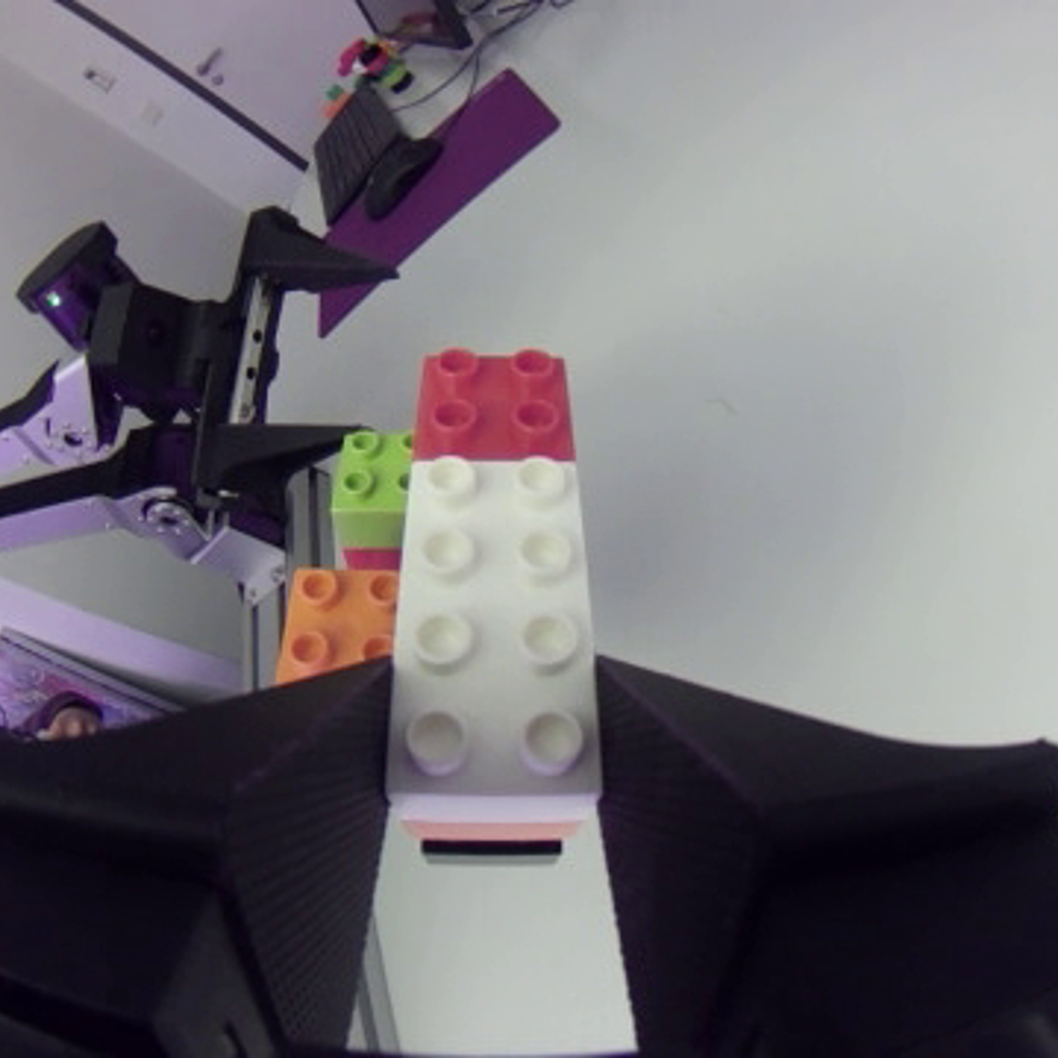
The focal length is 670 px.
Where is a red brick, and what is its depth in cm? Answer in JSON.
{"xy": [495, 404], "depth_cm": 13.8}
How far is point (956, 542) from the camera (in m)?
0.233
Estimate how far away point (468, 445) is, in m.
0.129
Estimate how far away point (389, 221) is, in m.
0.735
